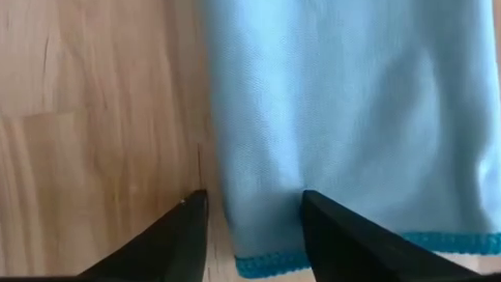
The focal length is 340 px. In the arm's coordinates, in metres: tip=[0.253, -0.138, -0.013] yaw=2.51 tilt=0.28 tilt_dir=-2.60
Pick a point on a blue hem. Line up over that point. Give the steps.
Blue hem: pixel (274, 264)
Spot straight below the gripper: (259, 207)
Gap right in the image ≈ 0.005 m
Gap up in the image ≈ -0.019 m
Image right, in the arm's axes = (cos(yaw), sin(yaw)) = (cos(2.51), sin(2.51)) = (-0.807, 0.590)
Image up, in the arm's axes = (-sin(yaw), cos(yaw)) = (-0.590, -0.807)
Move = gap right · image right + gap up · image up = 0.005 · (-0.807, 0.590) + (-0.019) · (-0.590, -0.807) = (0.007, 0.018) m
New position = tip + move = (0.253, -0.138) + (0.007, 0.018) = (0.260, -0.120) m
Distance to move = √(0.007² + 0.018²) = 0.019 m
Lined up already (within 0.02 m)? 0.019 < 0.02, so yes
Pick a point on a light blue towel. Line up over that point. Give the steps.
Light blue towel: pixel (357, 111)
Spot straight below the gripper: (259, 207)
Gap right in the image ≈ 0.033 m
Gap up in the image ≈ 0.030 m
Image right, in the arm's axes = (cos(yaw), sin(yaw)) = (cos(2.51), sin(2.51)) = (-0.807, 0.590)
Image up, in the arm's axes = (-sin(yaw), cos(yaw)) = (-0.590, -0.807)
Move = gap right · image right + gap up · image up = 0.033 · (-0.807, 0.590) + 0.030 · (-0.590, -0.807) = (-0.044, -0.005) m
New position = tip + move = (0.253, -0.138) + (-0.044, -0.005) = (0.209, -0.143) m
Distance to move = √((-0.044)² + (-0.005)²) = 0.044 m
Lined up already (within 0.02 m)? 0.044 ≥ 0.02, so no
